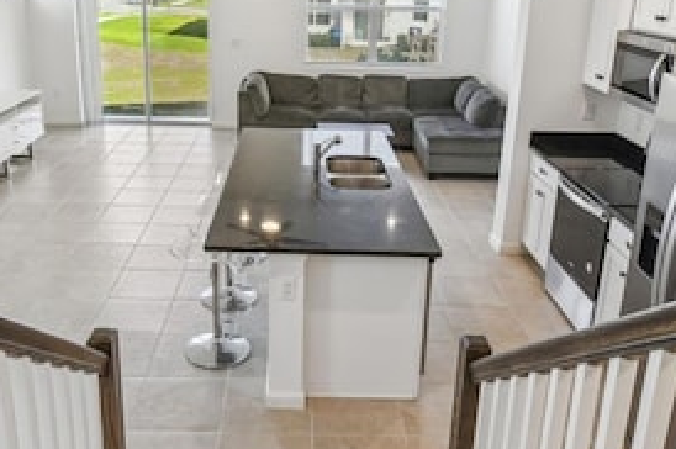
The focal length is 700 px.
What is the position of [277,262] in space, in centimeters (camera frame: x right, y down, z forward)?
(-31, 18, 351)

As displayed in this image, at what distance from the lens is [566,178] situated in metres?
4.70

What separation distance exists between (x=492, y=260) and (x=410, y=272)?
2.17 m

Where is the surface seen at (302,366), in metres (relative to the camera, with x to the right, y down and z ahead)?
(-0.20, 0.73, 3.77)

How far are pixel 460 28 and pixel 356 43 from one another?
1358 mm

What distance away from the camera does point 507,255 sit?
5702 millimetres

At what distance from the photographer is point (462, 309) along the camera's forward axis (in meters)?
4.83

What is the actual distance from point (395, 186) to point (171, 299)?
5.58 feet

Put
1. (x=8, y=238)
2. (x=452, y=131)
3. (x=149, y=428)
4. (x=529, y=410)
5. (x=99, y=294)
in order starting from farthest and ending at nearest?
(x=452, y=131)
(x=8, y=238)
(x=99, y=294)
(x=149, y=428)
(x=529, y=410)

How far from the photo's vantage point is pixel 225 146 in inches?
333

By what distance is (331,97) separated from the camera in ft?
29.0

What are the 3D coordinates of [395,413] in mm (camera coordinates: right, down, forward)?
(288, 974, 3798)

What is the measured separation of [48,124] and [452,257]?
241 inches

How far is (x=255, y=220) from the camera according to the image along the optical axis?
12.0 feet

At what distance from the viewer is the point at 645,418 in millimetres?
1198

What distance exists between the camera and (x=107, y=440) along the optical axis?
7.11 ft

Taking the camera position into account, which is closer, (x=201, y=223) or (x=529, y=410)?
(x=529, y=410)

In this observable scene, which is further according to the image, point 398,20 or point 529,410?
point 398,20

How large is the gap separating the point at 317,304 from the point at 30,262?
2678 millimetres

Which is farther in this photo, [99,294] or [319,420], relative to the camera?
[99,294]

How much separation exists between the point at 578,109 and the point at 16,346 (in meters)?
4.75

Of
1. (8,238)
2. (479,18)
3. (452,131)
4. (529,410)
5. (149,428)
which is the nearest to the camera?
(529,410)

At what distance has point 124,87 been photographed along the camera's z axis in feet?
30.7
